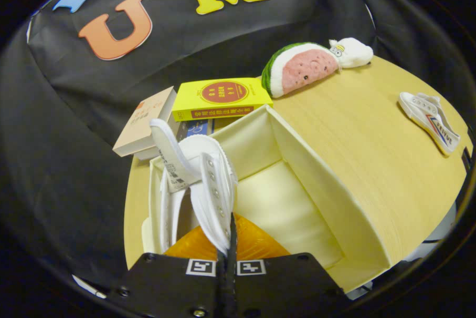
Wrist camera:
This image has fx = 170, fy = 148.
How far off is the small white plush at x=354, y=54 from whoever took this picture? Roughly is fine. 40 centimeters
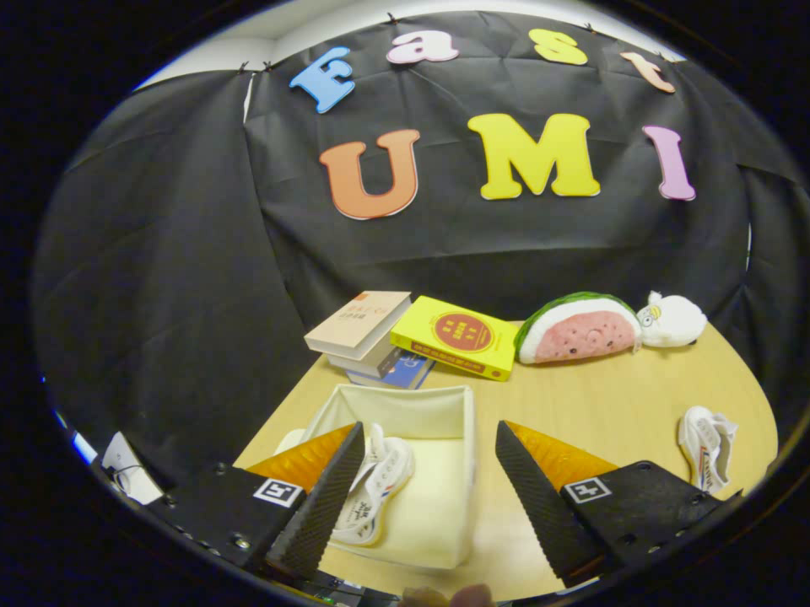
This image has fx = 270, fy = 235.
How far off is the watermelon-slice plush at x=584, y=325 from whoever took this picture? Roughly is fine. 50 centimeters
